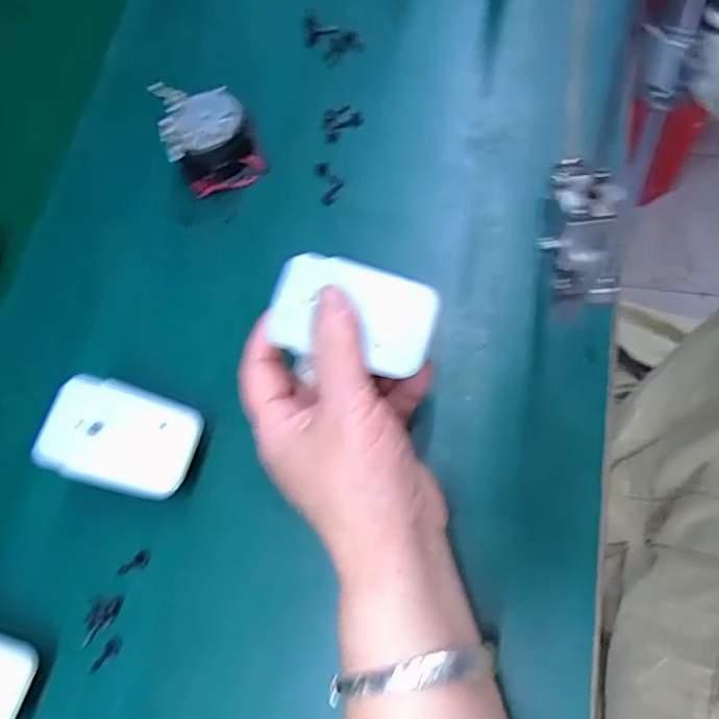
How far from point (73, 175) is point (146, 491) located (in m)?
0.218

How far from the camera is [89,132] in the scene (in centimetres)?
40.4

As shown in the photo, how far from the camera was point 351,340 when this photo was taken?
250mm

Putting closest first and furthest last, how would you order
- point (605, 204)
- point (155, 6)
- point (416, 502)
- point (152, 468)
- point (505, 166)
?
1. point (605, 204)
2. point (416, 502)
3. point (152, 468)
4. point (505, 166)
5. point (155, 6)

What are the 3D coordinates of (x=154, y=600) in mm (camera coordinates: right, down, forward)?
(-100, 118, 309)

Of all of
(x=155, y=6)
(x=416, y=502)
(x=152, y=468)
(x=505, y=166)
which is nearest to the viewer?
(x=416, y=502)

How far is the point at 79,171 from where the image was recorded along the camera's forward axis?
398 mm

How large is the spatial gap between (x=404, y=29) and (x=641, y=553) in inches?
13.96

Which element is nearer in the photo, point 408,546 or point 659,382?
point 408,546

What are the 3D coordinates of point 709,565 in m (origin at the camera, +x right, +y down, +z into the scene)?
(0.126, 0.074, 0.227)

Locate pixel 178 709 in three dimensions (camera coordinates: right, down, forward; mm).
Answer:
(-85, 164, 295)

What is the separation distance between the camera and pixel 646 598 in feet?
0.786

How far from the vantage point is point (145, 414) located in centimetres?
31.2

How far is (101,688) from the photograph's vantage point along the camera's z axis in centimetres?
29.5

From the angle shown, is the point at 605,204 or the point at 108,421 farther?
the point at 108,421

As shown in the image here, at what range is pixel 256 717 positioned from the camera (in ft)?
0.976

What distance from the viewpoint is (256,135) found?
1.299ft

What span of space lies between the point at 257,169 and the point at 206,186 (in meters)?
0.033

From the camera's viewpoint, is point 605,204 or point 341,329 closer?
point 605,204

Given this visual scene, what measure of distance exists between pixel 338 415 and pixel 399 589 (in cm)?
6.8

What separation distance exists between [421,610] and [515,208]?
23.1 cm

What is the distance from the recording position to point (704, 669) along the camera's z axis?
0.661ft
